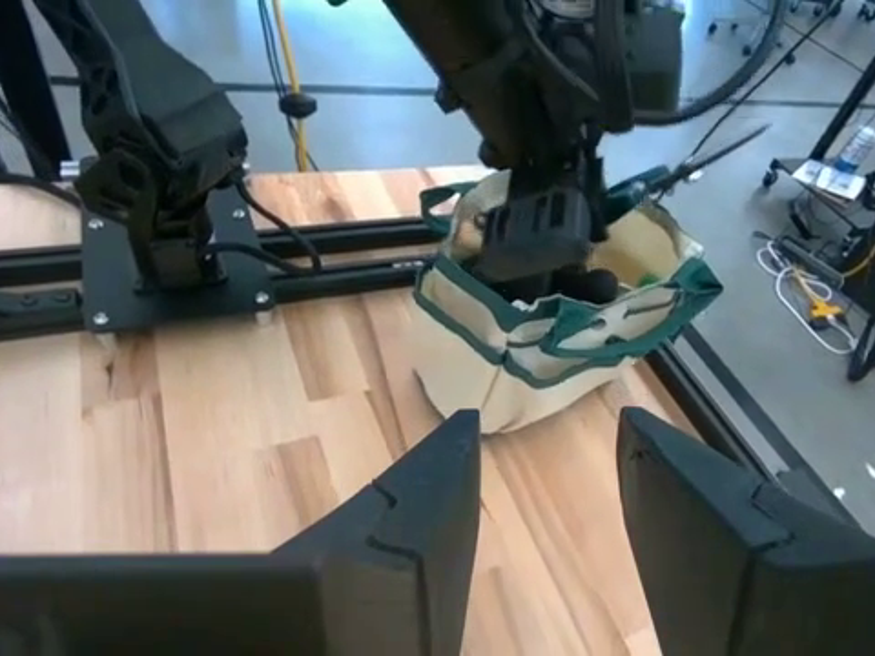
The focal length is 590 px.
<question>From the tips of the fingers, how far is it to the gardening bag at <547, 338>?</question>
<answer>23.8 cm</answer>
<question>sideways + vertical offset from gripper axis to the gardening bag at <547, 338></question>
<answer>1.7 cm right; 7.0 cm down</answer>
